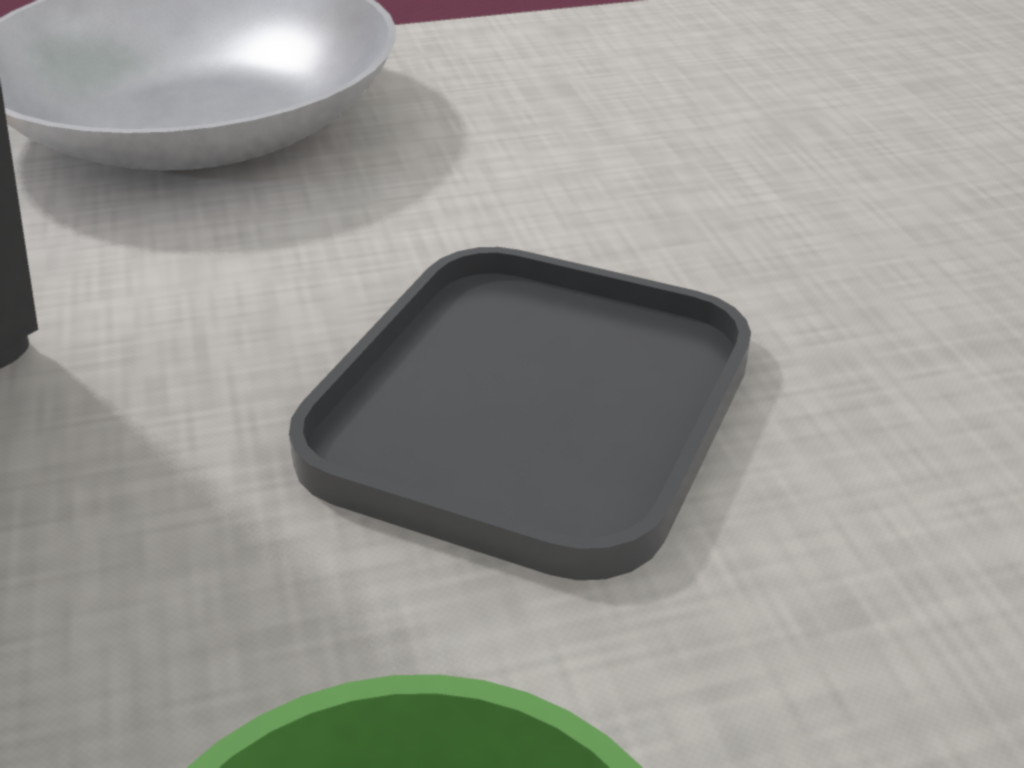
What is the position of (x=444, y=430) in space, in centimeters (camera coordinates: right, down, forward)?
(-1.9, 1.3, 34.1)

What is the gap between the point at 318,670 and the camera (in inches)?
10.87

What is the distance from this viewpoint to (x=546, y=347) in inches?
14.68

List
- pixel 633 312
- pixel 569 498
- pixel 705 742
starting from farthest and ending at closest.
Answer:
pixel 633 312 → pixel 569 498 → pixel 705 742

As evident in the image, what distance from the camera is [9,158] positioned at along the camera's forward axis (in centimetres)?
32.5

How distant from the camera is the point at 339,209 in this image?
0.448 metres

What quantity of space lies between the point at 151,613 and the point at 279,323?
0.409 ft

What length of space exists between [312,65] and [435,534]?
0.963 feet

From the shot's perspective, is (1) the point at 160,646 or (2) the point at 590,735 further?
(1) the point at 160,646

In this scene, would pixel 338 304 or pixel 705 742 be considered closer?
pixel 705 742

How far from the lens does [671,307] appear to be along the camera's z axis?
0.387m

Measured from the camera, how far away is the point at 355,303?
39.8 centimetres

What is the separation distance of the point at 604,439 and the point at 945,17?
390mm

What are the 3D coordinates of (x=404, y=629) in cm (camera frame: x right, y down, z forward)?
(-2.6, 5.9, 28.6)

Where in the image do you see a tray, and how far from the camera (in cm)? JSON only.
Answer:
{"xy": [527, 410], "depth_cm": 34.8}

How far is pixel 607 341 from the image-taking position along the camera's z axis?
37.6 centimetres

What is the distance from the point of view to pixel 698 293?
38.2 cm

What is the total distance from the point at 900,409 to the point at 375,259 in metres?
0.184
